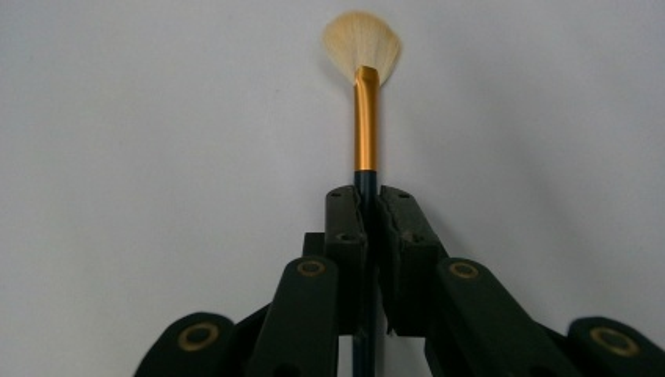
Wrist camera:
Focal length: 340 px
The distance from the brush at x=364, y=110 to the spot at x=516, y=159 is 51mm.
The camera is separated from the brush at x=364, y=110 by 107mm.
The distance between the lens and the spot at x=319, y=241 is 85mm.
The distance between the camera and the spot at x=381, y=355 comes out to 89mm.
